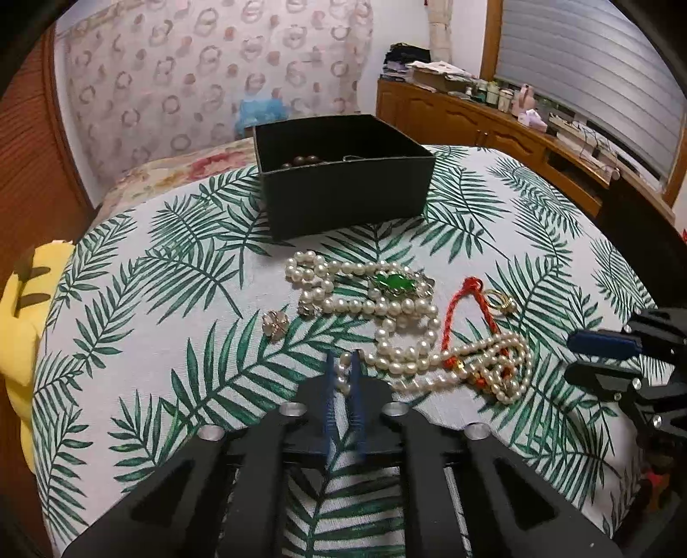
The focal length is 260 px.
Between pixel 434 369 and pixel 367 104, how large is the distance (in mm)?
2357

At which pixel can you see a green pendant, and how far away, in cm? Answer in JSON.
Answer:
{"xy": [393, 283], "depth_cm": 14.9}

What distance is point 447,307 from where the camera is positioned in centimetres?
15.5

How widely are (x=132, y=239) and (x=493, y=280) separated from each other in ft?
1.047

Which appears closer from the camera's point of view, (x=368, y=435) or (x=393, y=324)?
(x=368, y=435)

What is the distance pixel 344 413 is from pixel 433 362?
5.2 cm

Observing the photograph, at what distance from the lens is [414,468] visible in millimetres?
54

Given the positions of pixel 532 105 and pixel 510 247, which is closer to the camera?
pixel 510 247

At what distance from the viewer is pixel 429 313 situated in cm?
13.7

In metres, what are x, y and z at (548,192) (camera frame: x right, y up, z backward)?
(0.312, 0.152, -0.289)

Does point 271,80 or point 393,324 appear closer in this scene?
point 393,324

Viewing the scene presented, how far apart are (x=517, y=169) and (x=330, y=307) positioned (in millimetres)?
395

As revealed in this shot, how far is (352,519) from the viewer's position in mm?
83

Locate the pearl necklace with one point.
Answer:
(399, 309)

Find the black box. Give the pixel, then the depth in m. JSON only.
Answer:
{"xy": [344, 189], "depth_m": 0.170}

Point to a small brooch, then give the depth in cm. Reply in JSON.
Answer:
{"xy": [275, 324], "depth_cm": 13.5}

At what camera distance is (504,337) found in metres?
0.137

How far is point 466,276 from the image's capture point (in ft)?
0.566

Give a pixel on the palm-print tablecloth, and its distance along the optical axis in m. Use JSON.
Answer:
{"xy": [172, 344], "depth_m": 0.133}

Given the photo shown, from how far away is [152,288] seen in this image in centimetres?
15.8

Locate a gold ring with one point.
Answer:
(500, 300)

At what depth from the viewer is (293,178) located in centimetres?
15.1

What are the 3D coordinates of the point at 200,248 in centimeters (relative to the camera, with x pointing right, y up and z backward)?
(-11.2, 3.5, -18.4)
